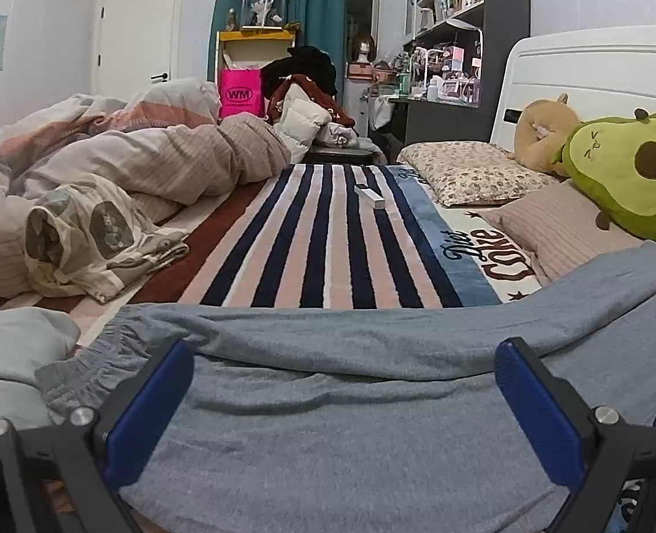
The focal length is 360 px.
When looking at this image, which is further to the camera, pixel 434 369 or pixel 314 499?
pixel 434 369

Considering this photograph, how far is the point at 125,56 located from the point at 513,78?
3181mm

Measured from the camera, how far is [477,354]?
34.2cm

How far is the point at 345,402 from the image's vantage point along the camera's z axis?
0.316 metres

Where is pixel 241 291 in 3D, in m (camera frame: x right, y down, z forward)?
(-0.125, 0.037, 0.507)

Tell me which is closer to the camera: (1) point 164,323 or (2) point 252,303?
(1) point 164,323

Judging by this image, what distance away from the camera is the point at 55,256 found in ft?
1.354

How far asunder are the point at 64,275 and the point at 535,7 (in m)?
1.894

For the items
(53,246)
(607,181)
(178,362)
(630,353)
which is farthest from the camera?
(607,181)

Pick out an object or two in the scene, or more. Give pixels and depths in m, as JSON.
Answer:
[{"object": "avocado plush", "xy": [643, 170], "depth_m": 0.468}, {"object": "small white box", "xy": [369, 195], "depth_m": 0.920}, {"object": "striped blanket", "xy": [325, 239], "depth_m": 0.692}, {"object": "bunched duvet", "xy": [115, 170], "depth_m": 0.591}]

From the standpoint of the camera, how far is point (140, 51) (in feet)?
8.099

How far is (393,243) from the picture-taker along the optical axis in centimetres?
67.7

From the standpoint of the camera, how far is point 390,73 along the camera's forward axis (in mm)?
2499

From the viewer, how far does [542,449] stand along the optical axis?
7.5cm

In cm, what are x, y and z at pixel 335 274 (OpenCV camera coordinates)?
(1.2, 1.2, 56.7)

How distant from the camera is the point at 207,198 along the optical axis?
0.894m

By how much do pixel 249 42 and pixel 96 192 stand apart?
8.241ft

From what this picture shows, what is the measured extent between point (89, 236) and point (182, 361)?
50.7 cm
